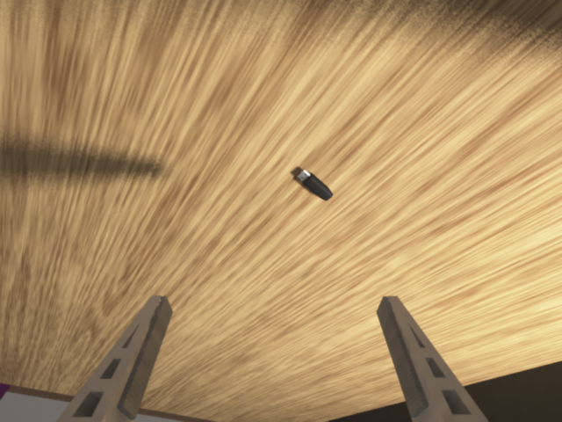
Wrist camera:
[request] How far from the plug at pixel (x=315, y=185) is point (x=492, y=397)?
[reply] about 57.6 cm
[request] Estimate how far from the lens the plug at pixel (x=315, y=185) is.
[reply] about 19.6 cm
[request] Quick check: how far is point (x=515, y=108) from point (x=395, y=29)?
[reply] about 9.8 cm
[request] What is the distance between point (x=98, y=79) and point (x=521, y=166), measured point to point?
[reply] about 30.0 cm
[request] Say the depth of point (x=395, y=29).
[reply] about 13.9 cm
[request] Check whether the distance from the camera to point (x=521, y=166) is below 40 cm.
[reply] yes
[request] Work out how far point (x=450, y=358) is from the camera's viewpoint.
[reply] about 42.1 cm
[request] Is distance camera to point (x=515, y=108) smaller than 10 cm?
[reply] no
